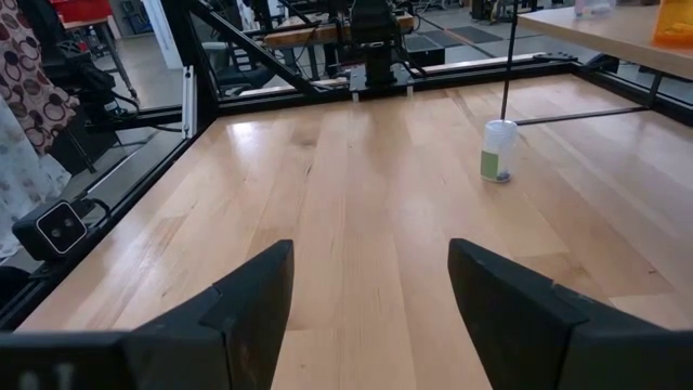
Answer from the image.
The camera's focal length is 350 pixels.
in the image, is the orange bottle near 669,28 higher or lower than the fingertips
The orange bottle near 669,28 is higher in the image.
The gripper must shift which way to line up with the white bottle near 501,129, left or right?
To reach the white bottle near 501,129, the hand has to go right.
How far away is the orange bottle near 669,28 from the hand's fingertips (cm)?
Measured at the fingertips, my distance to the orange bottle near 669,28 is 27.6 centimetres.
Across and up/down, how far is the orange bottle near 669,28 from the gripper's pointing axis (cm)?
In the gripper's frame, pointing the fingers straight at the orange bottle near 669,28 calls for a shift of 20.8 centimetres right and 7.8 centimetres up.
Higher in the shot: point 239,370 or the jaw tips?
The jaw tips are higher in the shot.
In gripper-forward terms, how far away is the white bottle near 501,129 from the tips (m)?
To be level with the white bottle near 501,129, the gripper must still advance 0.266 metres.
